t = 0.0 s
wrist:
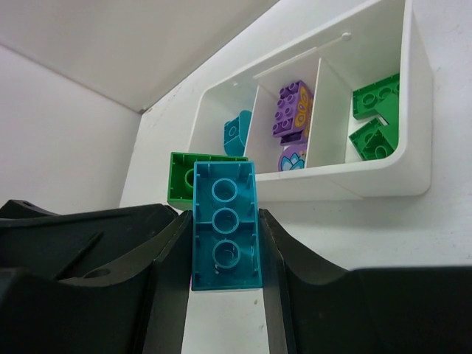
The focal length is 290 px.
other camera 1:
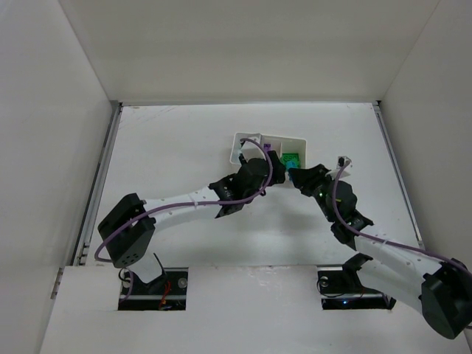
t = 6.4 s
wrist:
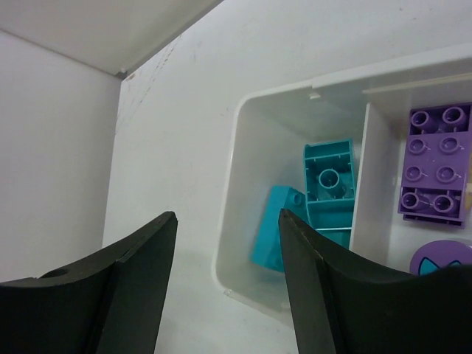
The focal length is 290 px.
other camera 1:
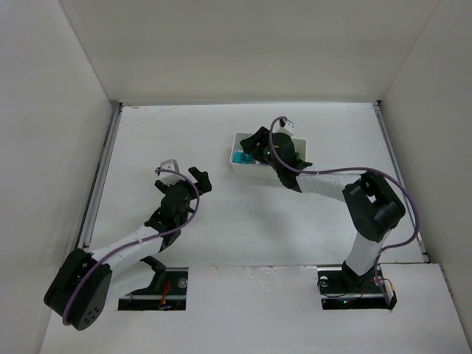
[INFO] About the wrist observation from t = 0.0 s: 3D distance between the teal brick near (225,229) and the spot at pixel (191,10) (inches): 22
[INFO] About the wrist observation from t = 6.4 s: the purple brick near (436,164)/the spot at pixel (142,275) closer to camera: spot at pixel (142,275)
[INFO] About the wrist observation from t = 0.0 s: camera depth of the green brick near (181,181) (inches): 7
